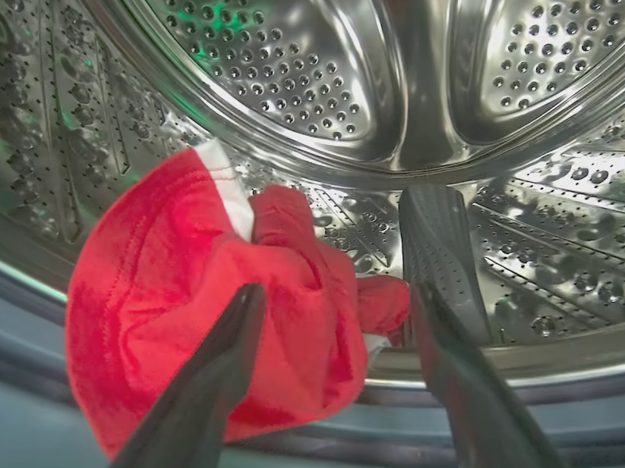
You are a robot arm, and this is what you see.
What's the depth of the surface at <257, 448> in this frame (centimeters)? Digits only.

14.1

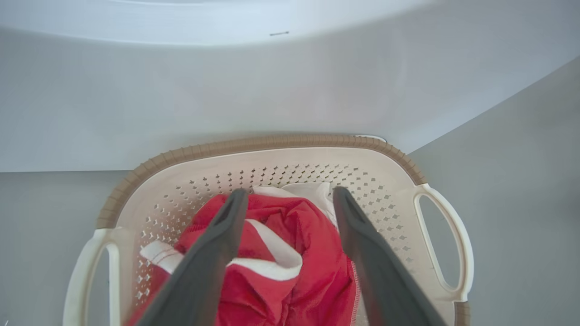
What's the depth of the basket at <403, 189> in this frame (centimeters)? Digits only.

23.6

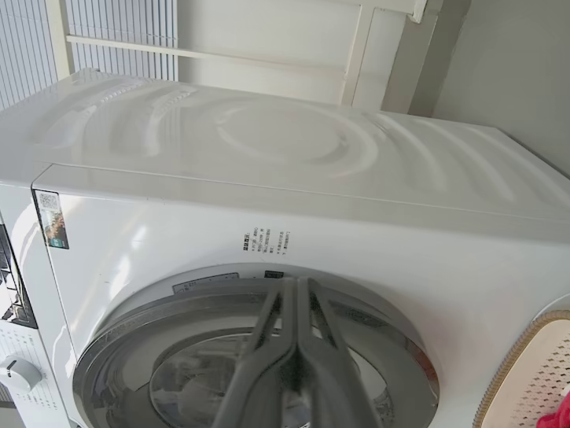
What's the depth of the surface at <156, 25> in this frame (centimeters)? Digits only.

114.9

